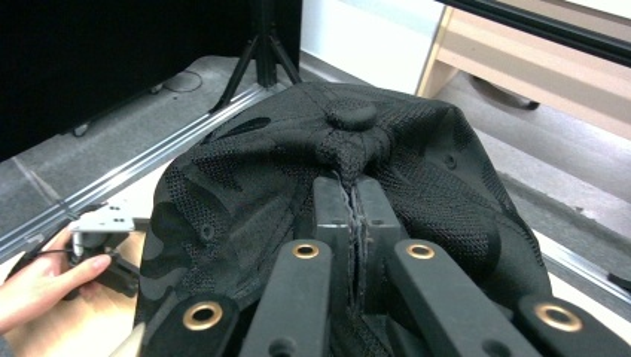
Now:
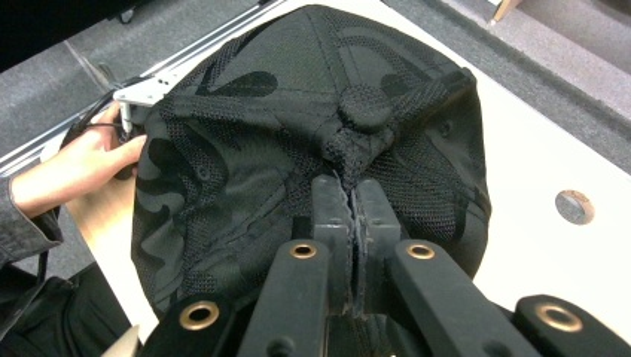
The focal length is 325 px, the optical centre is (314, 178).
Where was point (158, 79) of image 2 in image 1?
[109, 206]
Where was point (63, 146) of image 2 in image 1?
[11, 275]
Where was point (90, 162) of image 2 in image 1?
[39, 289]
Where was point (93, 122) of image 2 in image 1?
[43, 250]
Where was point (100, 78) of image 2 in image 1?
[47, 189]
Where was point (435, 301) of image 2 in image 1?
on the gripper
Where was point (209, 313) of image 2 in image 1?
on the gripper
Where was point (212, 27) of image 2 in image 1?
[164, 135]
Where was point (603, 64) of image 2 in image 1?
[501, 144]
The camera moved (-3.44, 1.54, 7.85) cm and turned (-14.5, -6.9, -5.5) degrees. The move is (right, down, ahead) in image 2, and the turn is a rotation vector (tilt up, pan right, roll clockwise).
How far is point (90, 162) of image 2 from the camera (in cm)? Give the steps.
Match in image 1: (39, 289)
Lens distortion: small
Corrected for the turn = (39, 289) rotated by (14.5, 6.9, 5.5) degrees = (105, 176)
Parallax in x = 105 - 90 = 15 px
Pixels from centre = 105 - 314 = -209 px
Depth = (focal length * move right - pixels from centre * move ahead) / parallax = (325 * (-3.44) - (-209) * 7.85) / 15 = (-1118 - (-1640.65)) / 15 = 522.65 / 15 = 34.8 cm
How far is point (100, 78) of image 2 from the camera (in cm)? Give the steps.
Match in image 1: (47, 189)
Lens distortion: small
Corrected for the turn = (47, 189) rotated by (14.5, 6.9, 5.5) degrees = (104, 85)
Parallax in y = 85 - 78 = 7 px, too small to triangulate
Depth: about 126.9 cm
